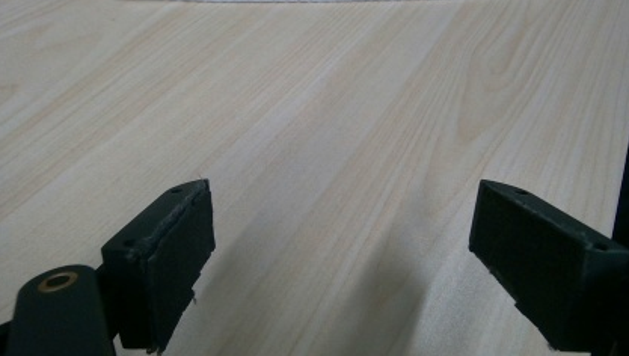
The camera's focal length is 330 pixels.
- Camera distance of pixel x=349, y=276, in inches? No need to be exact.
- about 5 inches
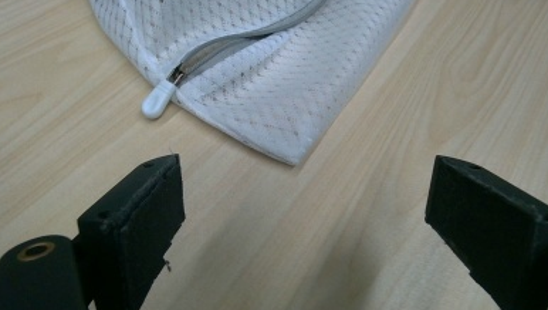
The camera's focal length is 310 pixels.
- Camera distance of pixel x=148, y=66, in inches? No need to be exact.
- about 6 inches
